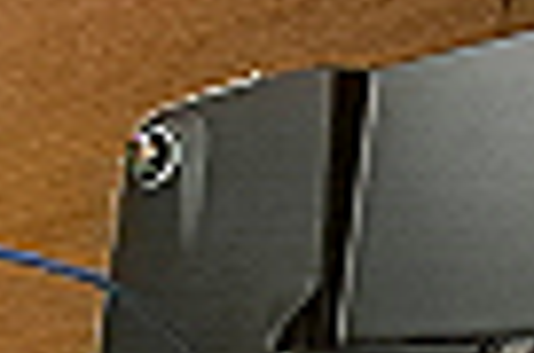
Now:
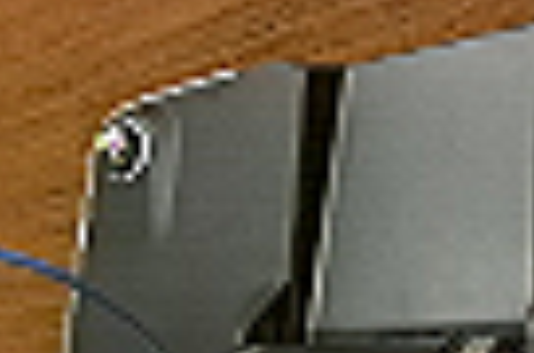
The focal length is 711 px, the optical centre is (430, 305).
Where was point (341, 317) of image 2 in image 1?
[374, 322]
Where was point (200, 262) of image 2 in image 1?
[230, 268]
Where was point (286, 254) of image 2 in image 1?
[317, 259]
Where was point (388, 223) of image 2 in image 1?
[418, 227]
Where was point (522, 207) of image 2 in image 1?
out of view
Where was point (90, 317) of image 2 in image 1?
[121, 323]
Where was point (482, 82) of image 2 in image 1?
[512, 83]
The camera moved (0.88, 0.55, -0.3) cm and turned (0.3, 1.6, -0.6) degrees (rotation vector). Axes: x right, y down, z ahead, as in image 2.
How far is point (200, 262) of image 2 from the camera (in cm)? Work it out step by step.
In image 1: (230, 268)
Lens distortion: small
Without the rotation = (230, 268) rotated by (-0.3, -1.6, 0.6) degrees = (209, 269)
Parallax in x = 209 - 200 = 9 px, too small to triangulate
Depth by eye ≈ 56.9 cm
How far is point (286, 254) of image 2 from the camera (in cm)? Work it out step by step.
In image 1: (317, 259)
Lens distortion: small
Without the rotation = (317, 259) rotated by (-0.3, -1.6, 0.6) degrees = (297, 261)
Parallax in x = 297 - 286 = 11 px
Pixels from centre = 297 - 430 = -133 px
Depth = (focal length × move right - pixels from centre × move ahead) / parallax = (711 × 0.88 - (-133) × (-0.3)) / 11 = (625.68 - 39.9) / 11 = 585.78 / 11 = 53.3 cm
